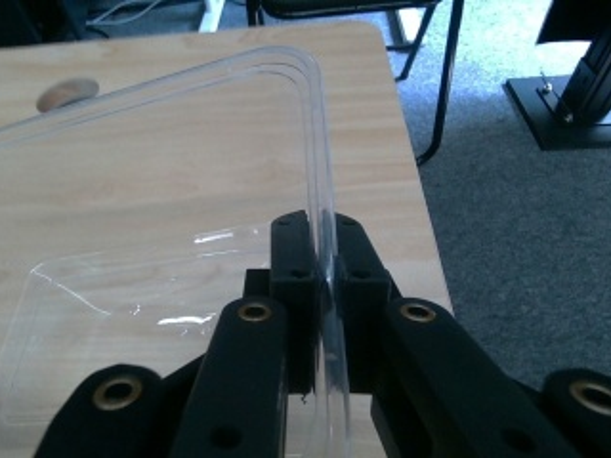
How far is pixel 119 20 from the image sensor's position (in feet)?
5.61

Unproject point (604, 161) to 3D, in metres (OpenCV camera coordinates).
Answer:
(0.721, -0.165, 1.065)

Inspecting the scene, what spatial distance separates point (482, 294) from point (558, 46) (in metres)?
1.00

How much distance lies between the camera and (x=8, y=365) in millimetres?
178

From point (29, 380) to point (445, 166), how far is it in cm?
105.0

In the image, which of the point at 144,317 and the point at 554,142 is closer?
the point at 144,317

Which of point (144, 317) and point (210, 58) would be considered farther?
point (210, 58)

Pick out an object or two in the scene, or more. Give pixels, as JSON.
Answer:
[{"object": "clear plastic lid", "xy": [105, 180]}]

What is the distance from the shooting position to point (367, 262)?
0.09m

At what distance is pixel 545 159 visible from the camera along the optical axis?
3.544 ft

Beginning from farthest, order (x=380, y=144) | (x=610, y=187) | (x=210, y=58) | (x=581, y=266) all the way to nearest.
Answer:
(x=610, y=187), (x=581, y=266), (x=210, y=58), (x=380, y=144)

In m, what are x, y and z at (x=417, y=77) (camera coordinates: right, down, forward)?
(0.344, -0.473, 1.323)

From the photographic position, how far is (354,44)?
1.087 ft

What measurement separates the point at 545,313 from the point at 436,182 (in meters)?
0.38

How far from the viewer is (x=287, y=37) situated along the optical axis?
34.6 centimetres

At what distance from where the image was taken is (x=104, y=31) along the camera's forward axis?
65.14 inches

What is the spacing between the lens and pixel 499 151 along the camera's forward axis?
1.11 meters

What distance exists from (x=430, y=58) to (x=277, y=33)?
1.18 metres
